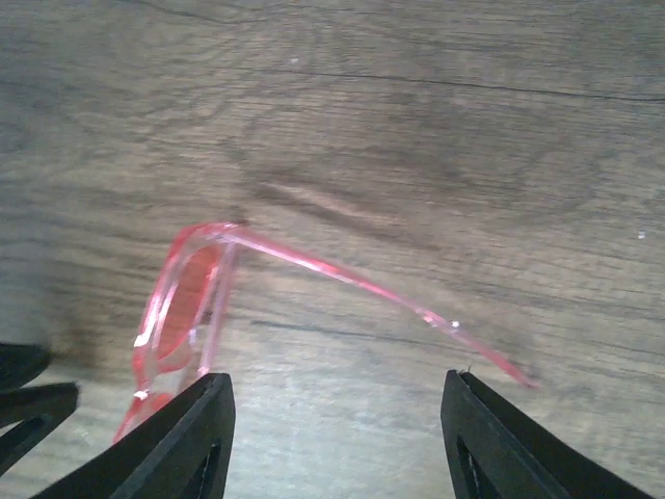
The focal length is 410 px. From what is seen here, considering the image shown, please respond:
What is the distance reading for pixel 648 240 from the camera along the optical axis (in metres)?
0.162

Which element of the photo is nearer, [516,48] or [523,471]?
[523,471]

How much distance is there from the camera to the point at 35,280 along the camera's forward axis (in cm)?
20.0

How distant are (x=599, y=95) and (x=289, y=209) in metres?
0.134

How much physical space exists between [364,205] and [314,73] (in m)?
0.061

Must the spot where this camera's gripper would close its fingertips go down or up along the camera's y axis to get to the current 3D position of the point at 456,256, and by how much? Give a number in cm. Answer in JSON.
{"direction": "up", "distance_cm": 3.2}

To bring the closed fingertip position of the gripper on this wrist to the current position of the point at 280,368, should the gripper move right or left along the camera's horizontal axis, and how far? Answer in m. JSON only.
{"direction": "left", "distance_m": 0.025}

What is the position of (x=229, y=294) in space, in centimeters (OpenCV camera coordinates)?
(-4.7, 2.1, 18.8)

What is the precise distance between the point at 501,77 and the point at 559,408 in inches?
5.56

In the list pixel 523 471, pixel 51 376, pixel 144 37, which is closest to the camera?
pixel 523 471

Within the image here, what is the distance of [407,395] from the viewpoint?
180mm

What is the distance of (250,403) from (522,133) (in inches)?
6.66

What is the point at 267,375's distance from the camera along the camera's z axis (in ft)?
0.618

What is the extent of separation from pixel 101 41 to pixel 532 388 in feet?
0.815

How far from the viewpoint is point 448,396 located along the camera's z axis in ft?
0.315

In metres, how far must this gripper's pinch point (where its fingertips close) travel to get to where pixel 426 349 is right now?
0.092

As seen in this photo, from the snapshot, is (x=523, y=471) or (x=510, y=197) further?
(x=510, y=197)

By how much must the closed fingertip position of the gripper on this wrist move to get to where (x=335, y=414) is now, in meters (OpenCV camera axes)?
(0.001, 0.041, 0.090)

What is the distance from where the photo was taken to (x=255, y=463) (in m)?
0.193

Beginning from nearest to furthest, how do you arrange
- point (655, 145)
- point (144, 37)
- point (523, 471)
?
point (523, 471) → point (655, 145) → point (144, 37)

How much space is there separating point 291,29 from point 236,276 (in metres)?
0.111

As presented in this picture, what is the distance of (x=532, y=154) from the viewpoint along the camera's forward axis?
165 mm

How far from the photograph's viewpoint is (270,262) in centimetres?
18.4

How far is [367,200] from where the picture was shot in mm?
176

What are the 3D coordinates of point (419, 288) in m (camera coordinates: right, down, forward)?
(0.038, 0.017, 0.176)

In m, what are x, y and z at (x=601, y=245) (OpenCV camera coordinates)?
(0.111, -0.001, 0.165)
